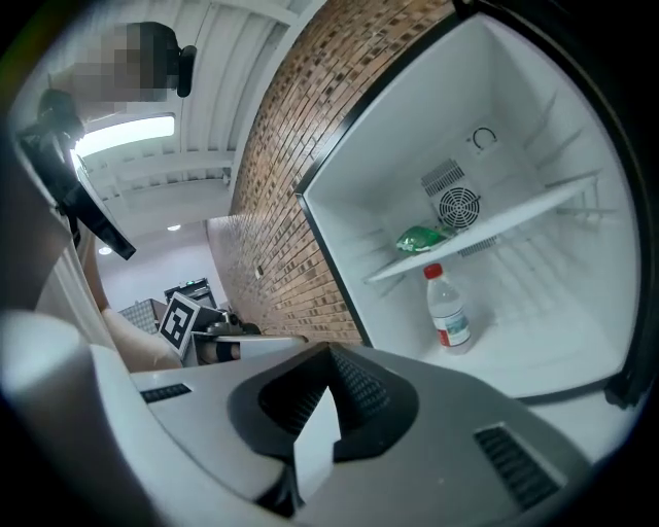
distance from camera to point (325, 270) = 818 millimeters
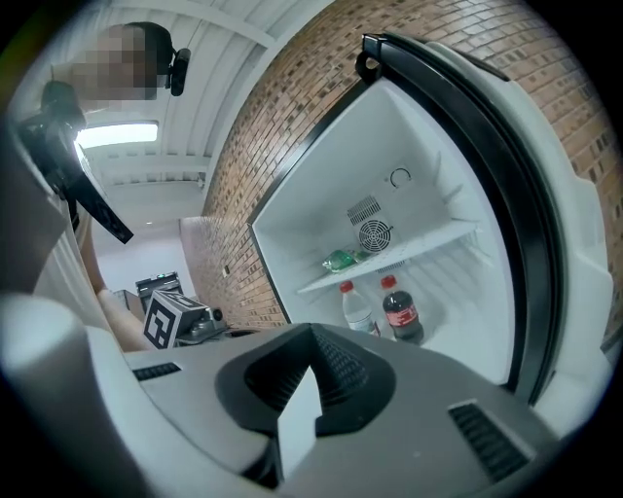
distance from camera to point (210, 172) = 1396 millimeters
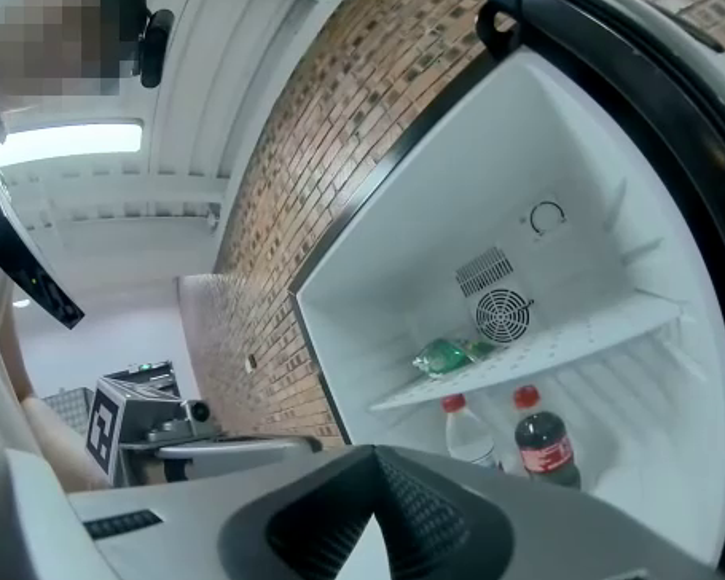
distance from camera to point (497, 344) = 323 millimeters
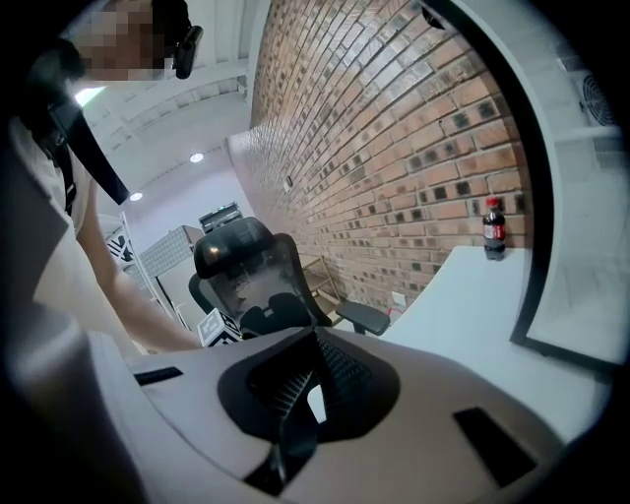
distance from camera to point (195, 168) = 3396 millimeters
